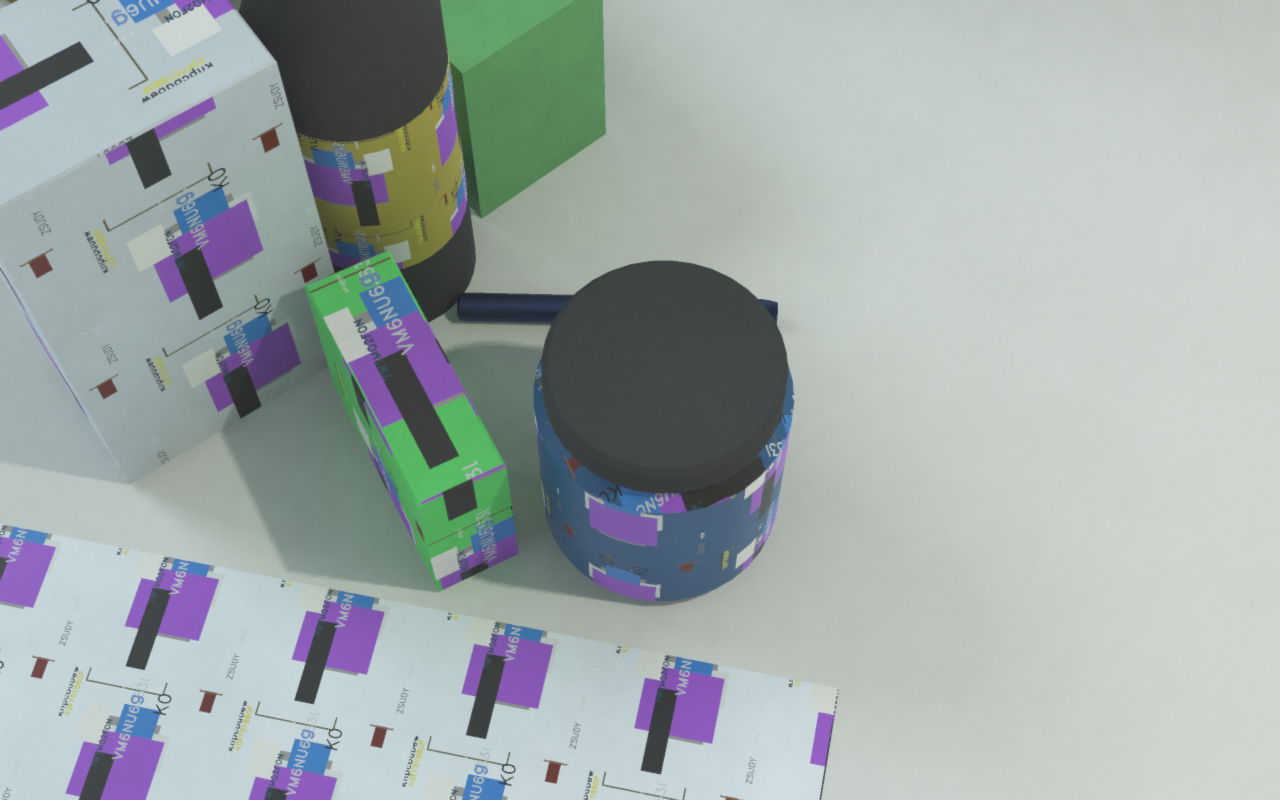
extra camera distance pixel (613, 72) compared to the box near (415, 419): 15 cm.
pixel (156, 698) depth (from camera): 60 cm.
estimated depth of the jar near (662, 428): 53 cm.
